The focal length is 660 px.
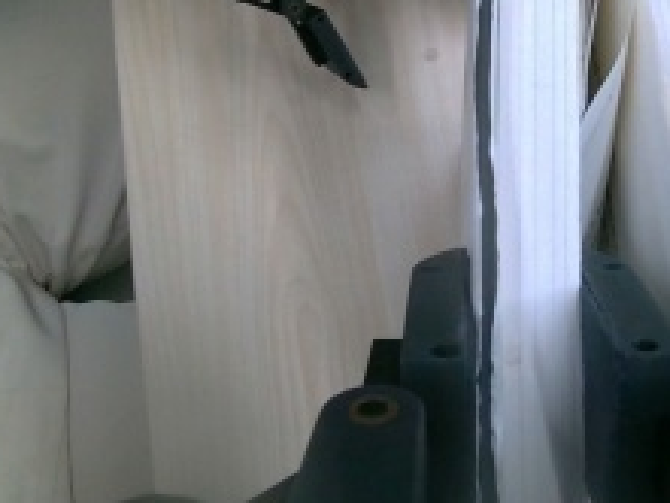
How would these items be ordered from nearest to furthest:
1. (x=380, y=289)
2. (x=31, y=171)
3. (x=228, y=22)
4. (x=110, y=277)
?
1. (x=380, y=289)
2. (x=228, y=22)
3. (x=31, y=171)
4. (x=110, y=277)

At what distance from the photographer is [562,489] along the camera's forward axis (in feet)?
0.285

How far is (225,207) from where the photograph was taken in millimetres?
317

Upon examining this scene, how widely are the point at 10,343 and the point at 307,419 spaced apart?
0.186 meters

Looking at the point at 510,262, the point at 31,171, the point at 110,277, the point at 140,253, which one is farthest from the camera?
the point at 110,277

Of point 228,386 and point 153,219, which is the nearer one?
point 228,386

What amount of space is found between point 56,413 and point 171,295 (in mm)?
111

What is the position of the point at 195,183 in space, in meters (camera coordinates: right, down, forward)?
(-0.062, -0.031, 0.322)

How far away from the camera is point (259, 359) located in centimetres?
29.9

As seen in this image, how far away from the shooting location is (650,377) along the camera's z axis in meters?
0.072

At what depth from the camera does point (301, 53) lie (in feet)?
1.082

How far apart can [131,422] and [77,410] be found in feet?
0.100

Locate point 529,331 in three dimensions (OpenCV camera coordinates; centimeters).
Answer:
(2.7, 1.1, 9.0)

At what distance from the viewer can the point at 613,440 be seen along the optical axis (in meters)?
0.076

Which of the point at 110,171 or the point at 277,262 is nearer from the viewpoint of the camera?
the point at 277,262

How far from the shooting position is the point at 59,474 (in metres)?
0.357

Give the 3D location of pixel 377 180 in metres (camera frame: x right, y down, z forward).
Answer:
(0.021, -0.033, 0.309)

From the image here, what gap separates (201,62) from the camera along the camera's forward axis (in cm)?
33.6

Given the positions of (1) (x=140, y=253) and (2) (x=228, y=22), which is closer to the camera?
(1) (x=140, y=253)

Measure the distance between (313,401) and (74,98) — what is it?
0.774 feet

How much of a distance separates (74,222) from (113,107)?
0.242 feet

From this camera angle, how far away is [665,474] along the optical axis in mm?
74

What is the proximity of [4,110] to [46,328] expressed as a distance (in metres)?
0.124
